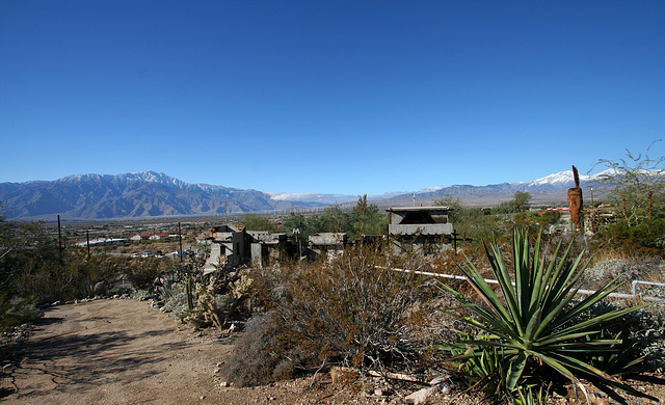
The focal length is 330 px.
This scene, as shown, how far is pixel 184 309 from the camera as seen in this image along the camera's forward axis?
875cm

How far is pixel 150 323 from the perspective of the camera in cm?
905

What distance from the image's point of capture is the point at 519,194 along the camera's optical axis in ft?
226

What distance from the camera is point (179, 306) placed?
9.36 meters

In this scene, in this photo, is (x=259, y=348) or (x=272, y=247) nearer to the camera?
(x=259, y=348)

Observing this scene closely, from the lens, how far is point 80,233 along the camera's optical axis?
251 feet

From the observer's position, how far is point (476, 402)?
3.39m

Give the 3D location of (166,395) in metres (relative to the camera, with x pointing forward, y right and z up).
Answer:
(4.82, -2.40, -2.79)

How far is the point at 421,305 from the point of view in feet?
16.0

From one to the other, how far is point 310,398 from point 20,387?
4.84m

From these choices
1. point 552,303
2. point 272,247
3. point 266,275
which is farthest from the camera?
point 272,247

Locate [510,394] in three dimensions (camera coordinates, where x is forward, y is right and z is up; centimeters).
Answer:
(322, 173, -186)

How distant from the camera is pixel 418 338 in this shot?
16.0 feet

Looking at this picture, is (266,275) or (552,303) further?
(266,275)

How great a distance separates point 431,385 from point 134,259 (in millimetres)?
17327

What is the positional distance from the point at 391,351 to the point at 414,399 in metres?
0.91

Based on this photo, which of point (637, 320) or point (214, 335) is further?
point (214, 335)

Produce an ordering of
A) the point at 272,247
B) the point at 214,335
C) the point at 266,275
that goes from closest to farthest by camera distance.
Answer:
the point at 214,335 < the point at 266,275 < the point at 272,247

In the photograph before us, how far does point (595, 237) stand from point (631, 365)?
26.1ft

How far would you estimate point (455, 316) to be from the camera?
3697mm

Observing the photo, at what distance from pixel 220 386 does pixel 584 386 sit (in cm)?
460

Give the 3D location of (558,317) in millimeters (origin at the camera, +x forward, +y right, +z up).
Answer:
(3537, 2401, -1220)

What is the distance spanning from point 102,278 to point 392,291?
15385mm
